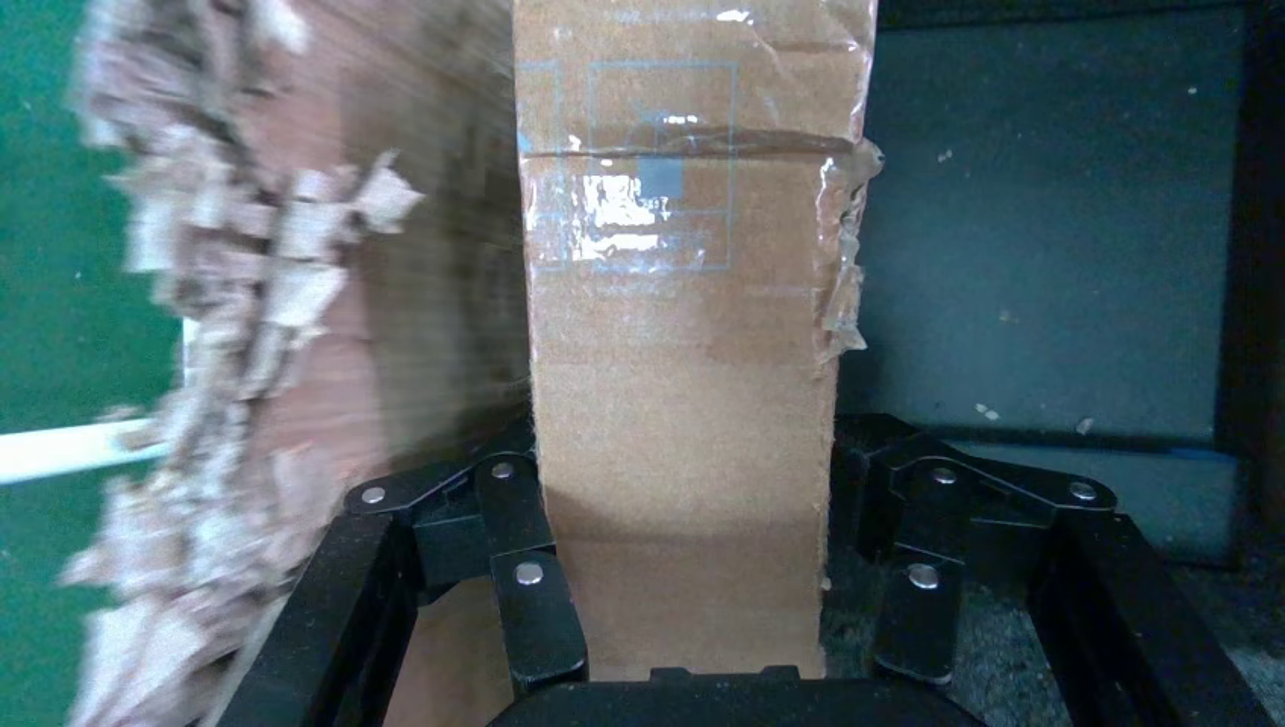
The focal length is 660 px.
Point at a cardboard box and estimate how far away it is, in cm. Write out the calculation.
Position in the image: (697, 165)
Endpoints: (530, 340), (833, 334)
Size in pixels = √((833 - 530)² + (340 - 334)²) = 303 px
Physical size ≈ 5.2 cm
Depth = focal length · physical size / size in pixels = 660 · 5.2 / 303 = 11.3 cm
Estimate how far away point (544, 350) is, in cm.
11.6
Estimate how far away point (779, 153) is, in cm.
10.6
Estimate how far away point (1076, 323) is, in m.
0.231
